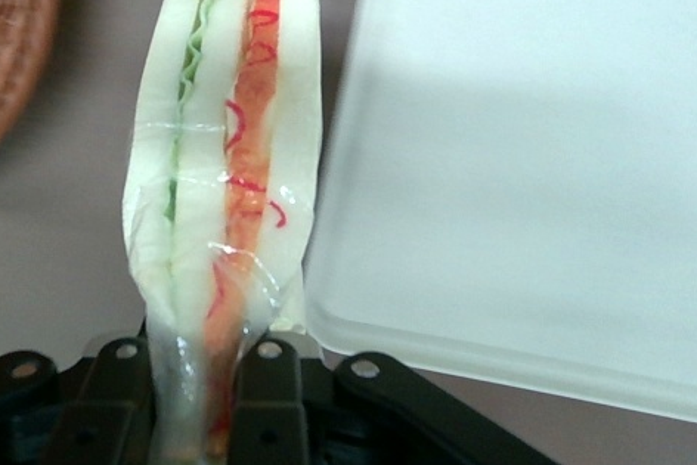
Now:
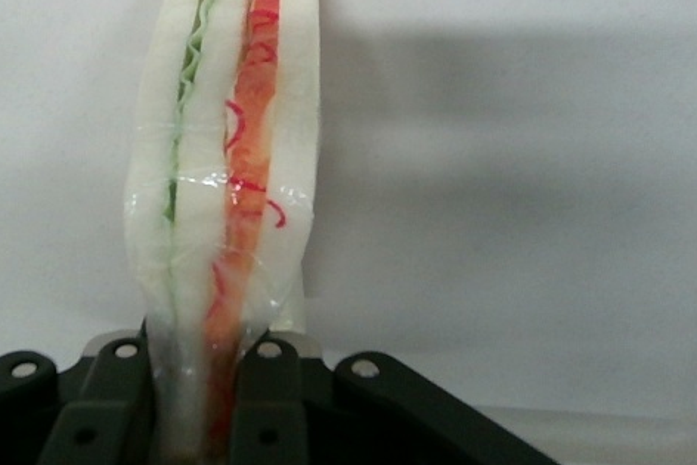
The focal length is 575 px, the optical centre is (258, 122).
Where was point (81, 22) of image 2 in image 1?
[558, 107]
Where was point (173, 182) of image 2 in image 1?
moved
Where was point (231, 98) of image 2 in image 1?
moved
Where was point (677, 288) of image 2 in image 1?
out of view
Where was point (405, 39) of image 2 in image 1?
out of view
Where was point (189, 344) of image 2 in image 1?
moved
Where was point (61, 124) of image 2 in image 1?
[515, 168]
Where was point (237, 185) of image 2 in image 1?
moved
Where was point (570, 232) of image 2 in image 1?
out of view
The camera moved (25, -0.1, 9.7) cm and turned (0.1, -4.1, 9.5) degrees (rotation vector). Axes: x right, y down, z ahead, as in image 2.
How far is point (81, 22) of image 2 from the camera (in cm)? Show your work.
Match in image 1: (558, 107)
Lens distortion: small
Corrected for the turn = (558, 107) rotated by (-0.1, 4.1, -9.5) degrees = (605, 53)
Parallax in x = 605 − 81 = 524 px
Pixels from centre = 605 − 258 = 347 px
Depth = (focal length × move right − pixels from centre × move ahead) / parallax = (575 × 25 − 347 × 9.7) / 524 = (14375 − 3365.9) / 524 = 11009.1 / 524 = 21.0 cm
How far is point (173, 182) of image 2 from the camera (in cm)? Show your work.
Match in image 1: it moved, so can't triangulate
Estimated depth ≈ 13.6 cm
